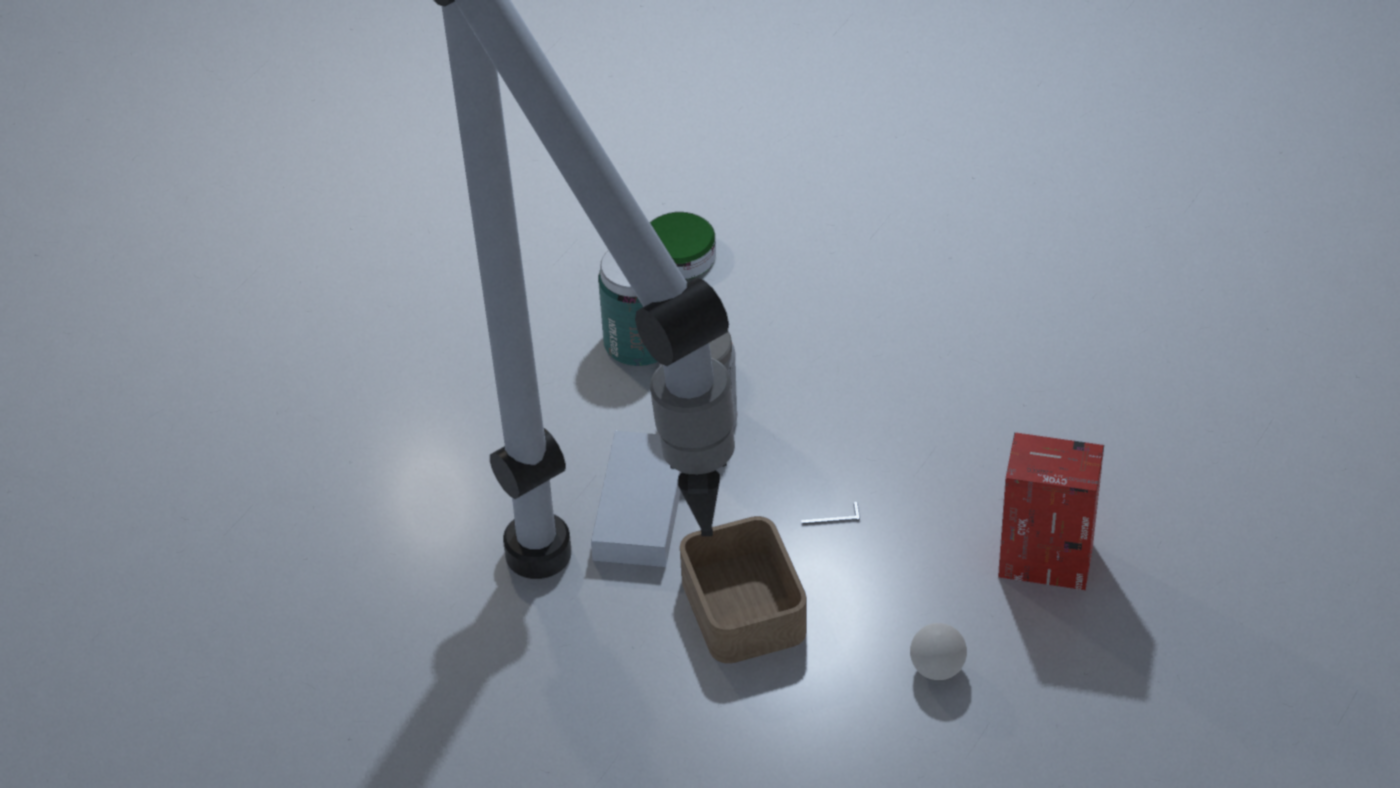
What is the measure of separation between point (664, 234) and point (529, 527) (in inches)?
19.04

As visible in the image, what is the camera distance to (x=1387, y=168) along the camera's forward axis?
3.235m

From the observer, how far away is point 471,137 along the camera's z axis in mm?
2433

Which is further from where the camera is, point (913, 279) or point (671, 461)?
point (913, 279)

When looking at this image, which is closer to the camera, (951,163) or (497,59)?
(497,59)

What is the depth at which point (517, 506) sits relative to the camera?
9.163 ft

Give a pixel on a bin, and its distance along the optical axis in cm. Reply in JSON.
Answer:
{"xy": [743, 590], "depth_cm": 282.9}

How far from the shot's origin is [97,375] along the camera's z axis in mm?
3073

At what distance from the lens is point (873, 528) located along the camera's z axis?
9.463 feet

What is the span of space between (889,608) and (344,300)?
0.759 meters

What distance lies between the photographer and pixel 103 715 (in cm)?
275.1

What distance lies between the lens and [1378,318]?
3068mm

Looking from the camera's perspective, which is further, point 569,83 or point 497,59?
point 569,83

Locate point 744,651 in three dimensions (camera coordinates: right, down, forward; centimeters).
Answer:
(4.5, 25.9, 276.1)

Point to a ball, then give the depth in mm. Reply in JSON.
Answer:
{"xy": [938, 651], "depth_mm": 2708}

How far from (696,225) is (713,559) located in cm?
47.7

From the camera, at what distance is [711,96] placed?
3361 millimetres

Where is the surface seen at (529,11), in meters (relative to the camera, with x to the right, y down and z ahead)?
(-0.216, -0.485, 3.484)

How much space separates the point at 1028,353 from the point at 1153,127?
0.411 metres
